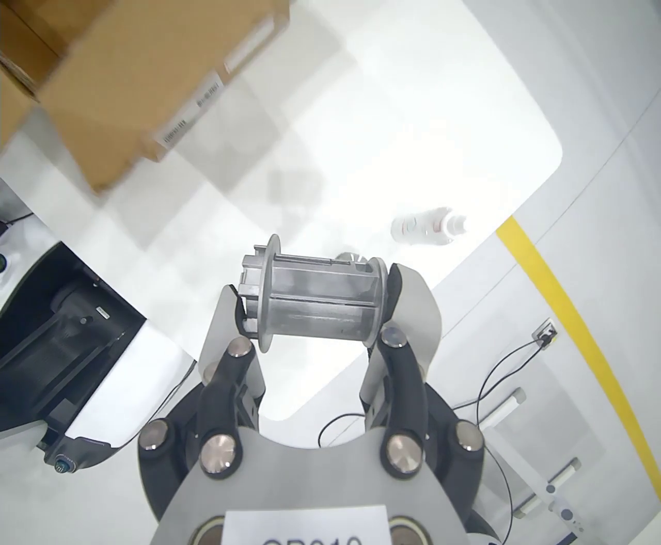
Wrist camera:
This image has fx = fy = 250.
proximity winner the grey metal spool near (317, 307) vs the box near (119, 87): the grey metal spool
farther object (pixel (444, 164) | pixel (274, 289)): pixel (444, 164)
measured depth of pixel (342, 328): 0.110 m
